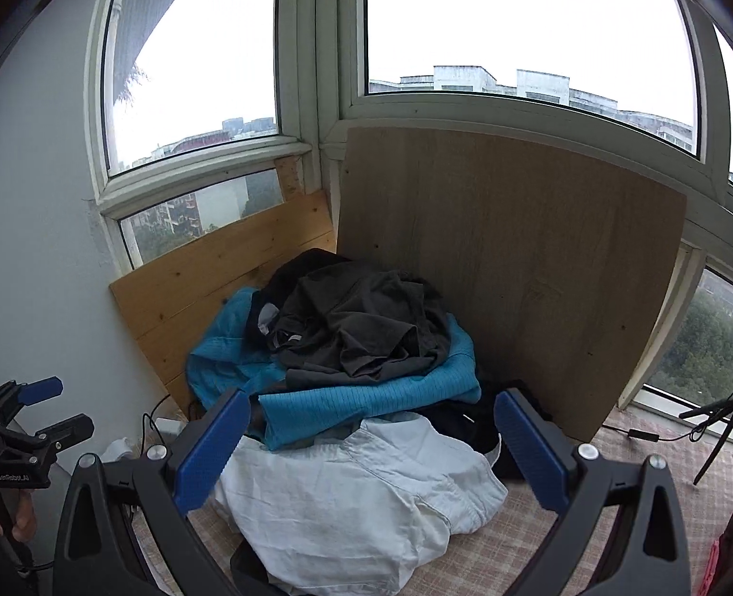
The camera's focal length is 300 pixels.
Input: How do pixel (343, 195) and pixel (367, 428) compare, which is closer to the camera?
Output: pixel (367, 428)
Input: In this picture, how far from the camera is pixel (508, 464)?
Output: 287 millimeters
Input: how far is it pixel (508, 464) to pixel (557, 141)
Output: 413 millimeters
